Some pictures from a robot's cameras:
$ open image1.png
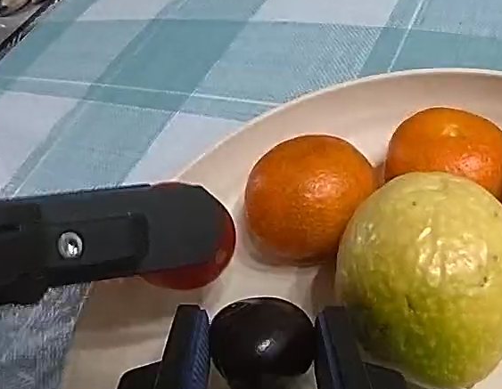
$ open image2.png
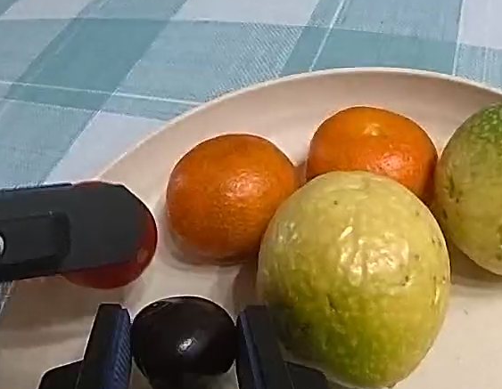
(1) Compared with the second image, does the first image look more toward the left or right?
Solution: left
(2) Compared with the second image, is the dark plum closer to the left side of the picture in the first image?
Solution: no
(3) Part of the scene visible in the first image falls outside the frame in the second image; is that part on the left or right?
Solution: left
